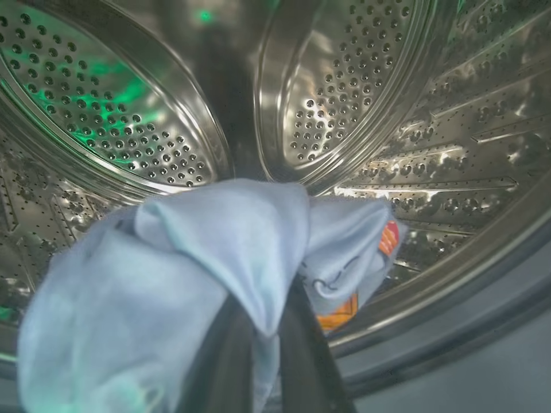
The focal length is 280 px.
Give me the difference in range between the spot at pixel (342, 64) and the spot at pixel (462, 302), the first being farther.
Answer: Around 0.191 m deeper.
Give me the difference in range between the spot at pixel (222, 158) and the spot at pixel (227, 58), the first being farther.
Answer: Around 0.064 m deeper.
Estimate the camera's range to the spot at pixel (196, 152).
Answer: The spot at pixel (196, 152) sits about 0.360 m away.
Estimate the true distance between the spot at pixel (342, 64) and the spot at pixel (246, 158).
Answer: About 0.157 m.
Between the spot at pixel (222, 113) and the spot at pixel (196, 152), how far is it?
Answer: Close to 0.063 m.
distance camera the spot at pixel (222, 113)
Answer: 0.335 m from the camera.
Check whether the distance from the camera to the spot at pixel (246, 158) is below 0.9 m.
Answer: Yes
